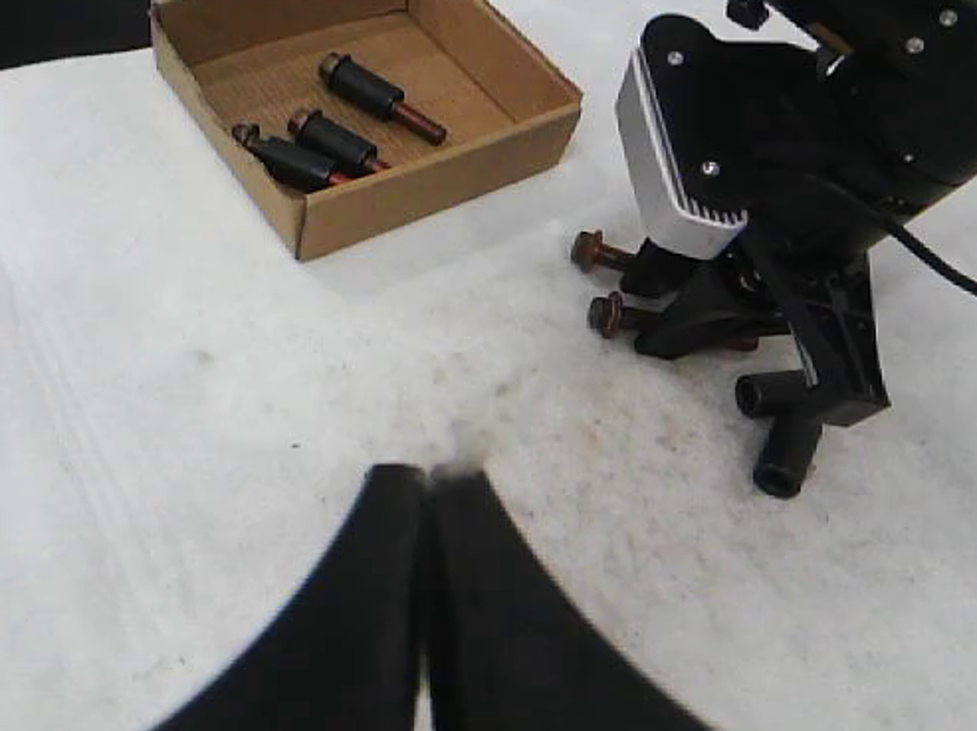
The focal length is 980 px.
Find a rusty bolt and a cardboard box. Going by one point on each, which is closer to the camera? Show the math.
Rusty bolt: pixel (591, 254), depth ≈ 44.0 cm
Cardboard box: pixel (242, 42), depth ≈ 51.4 cm
Depths: 44.0 < 51.4
Closer to the camera: rusty bolt
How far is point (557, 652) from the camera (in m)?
0.077
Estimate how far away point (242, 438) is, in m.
0.367
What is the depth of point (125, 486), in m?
0.347
